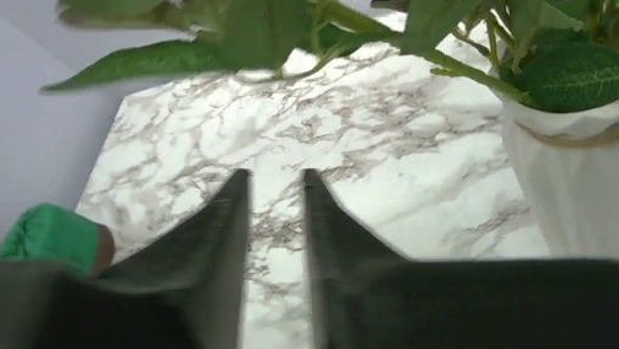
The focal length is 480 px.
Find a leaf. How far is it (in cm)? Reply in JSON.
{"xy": [575, 78], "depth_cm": 19.5}
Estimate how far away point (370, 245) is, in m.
0.09
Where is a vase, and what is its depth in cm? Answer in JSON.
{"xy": [596, 171], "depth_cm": 22.7}
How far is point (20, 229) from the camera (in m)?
0.65
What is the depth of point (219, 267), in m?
0.09
